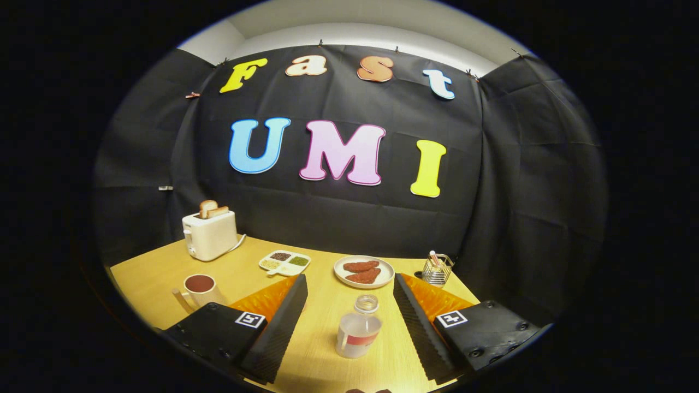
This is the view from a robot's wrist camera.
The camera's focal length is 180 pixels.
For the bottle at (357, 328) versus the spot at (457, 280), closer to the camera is the bottle at (357, 328).
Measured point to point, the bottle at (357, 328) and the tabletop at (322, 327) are 0.157 m apart.
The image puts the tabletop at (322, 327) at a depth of 0.280 m.
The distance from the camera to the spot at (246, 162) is 0.714 m.
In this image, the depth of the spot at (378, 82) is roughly 0.691 m.
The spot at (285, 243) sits 0.757 m from the camera.
